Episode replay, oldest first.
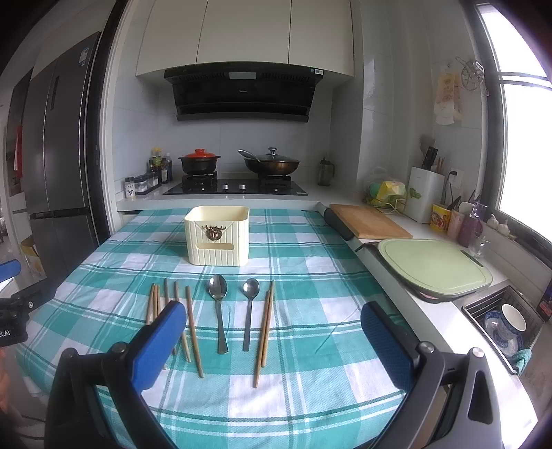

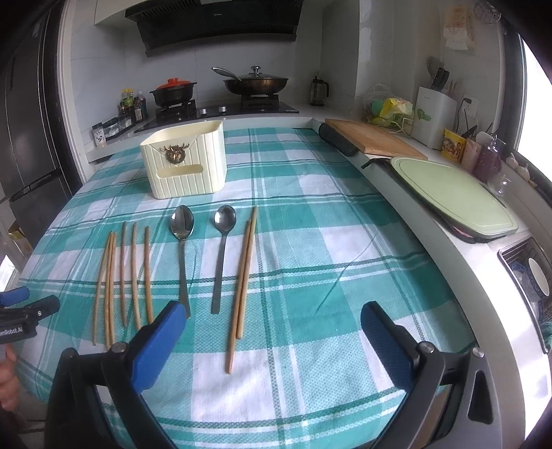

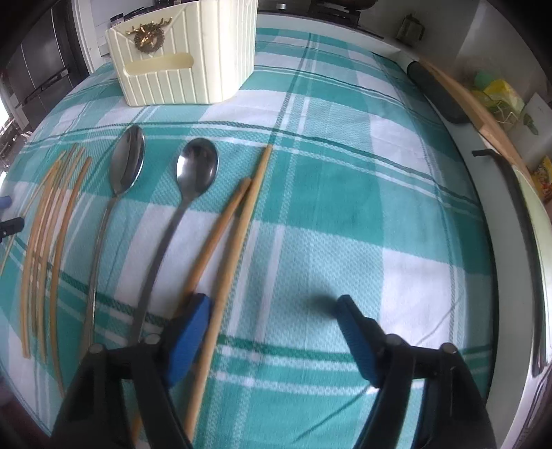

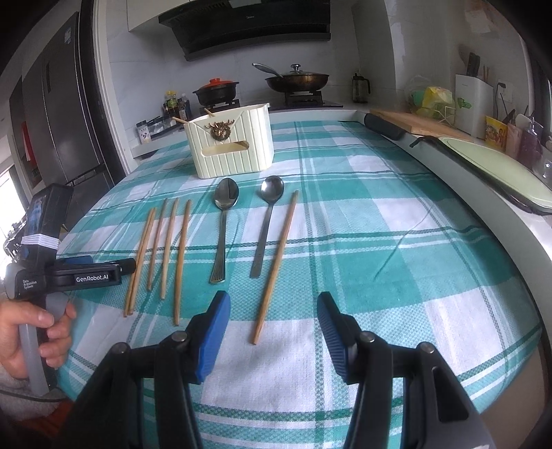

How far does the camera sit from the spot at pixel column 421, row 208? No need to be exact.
25 cm
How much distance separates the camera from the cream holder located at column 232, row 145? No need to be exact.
37 cm
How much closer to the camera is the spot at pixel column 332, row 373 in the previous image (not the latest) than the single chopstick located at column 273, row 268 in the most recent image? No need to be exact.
10 cm
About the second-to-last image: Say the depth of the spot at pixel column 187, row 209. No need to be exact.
14 cm
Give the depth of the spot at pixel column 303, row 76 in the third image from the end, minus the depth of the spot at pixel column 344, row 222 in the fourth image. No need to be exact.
80 cm
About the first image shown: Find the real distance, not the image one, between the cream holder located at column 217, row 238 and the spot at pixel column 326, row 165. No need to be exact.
109 cm
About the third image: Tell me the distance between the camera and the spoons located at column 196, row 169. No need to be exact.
14 cm
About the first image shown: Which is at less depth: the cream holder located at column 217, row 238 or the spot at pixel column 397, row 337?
the spot at pixel column 397, row 337
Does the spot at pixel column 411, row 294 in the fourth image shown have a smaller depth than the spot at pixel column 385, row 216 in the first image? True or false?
true
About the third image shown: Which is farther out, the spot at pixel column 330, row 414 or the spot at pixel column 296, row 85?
the spot at pixel column 296, row 85
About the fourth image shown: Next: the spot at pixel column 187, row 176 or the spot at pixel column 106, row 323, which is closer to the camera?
the spot at pixel column 106, row 323
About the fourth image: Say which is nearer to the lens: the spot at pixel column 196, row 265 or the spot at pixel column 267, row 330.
the spot at pixel column 267, row 330
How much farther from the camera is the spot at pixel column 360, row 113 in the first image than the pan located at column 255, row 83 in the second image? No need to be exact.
16 cm
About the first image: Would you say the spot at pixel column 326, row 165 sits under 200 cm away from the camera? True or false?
true
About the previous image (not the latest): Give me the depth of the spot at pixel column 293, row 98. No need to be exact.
21 cm
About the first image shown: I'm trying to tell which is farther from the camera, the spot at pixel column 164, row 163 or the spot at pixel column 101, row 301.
the spot at pixel column 164, row 163
